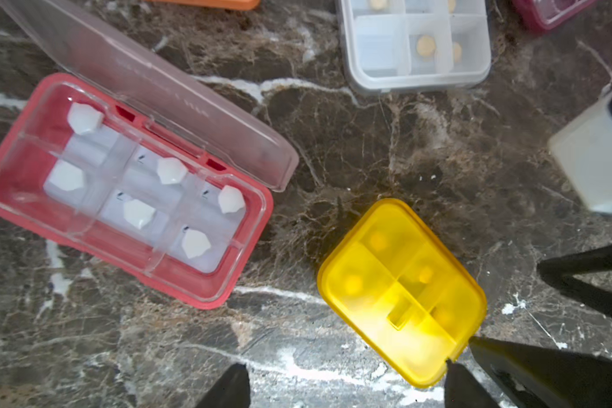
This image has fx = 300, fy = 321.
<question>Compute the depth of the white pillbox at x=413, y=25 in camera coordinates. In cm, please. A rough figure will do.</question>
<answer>Its depth is about 18 cm.</answer>
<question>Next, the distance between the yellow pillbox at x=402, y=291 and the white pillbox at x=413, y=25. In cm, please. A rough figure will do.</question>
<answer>Straight line: 15 cm.</answer>
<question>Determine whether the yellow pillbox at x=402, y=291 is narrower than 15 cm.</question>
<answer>Yes.</answer>
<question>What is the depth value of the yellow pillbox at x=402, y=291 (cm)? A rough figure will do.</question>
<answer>17 cm.</answer>
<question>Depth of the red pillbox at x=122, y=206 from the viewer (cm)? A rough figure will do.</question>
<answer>Depth: 15 cm.</answer>
